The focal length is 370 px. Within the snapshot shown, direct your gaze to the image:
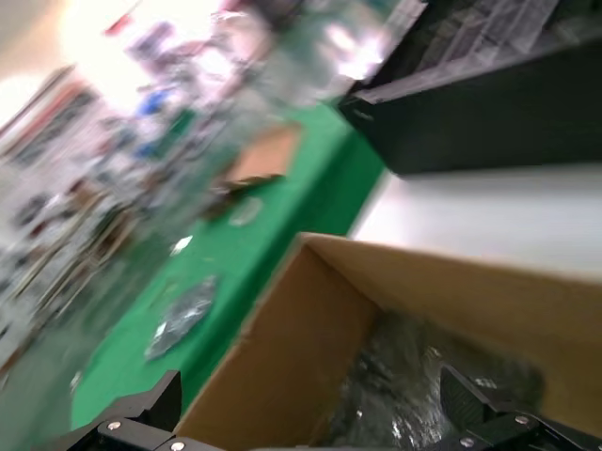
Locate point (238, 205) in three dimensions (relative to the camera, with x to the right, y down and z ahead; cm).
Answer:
(-17.9, -5.5, 110.2)

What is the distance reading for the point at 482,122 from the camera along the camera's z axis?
1.299ft

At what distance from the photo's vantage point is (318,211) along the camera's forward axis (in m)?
0.87

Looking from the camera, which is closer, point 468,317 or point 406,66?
point 468,317

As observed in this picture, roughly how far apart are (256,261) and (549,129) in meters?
0.59

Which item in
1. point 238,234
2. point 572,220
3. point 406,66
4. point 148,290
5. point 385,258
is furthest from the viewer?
point 148,290

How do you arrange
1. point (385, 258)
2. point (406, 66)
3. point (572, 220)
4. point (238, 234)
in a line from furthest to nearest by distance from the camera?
1. point (238, 234)
2. point (406, 66)
3. point (572, 220)
4. point (385, 258)

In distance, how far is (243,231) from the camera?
96.0cm

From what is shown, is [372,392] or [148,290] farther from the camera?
[148,290]

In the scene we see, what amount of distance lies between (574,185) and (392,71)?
0.953ft

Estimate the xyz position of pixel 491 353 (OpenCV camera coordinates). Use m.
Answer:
(0.168, 0.113, 0.318)

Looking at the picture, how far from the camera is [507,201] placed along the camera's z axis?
0.42m

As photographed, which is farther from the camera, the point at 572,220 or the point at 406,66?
the point at 406,66

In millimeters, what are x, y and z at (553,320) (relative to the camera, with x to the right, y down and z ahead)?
(144, 55, 206)

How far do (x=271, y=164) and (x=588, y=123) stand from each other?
2.663 ft

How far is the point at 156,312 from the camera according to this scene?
3.353 ft

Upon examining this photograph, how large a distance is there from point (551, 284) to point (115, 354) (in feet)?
3.71

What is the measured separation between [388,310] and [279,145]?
2.719 ft

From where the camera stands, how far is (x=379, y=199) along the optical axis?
59.4 centimetres

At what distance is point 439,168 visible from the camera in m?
0.51

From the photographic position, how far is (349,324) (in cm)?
39.2

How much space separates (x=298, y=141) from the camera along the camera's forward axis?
109.8 centimetres

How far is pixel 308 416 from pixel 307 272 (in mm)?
151
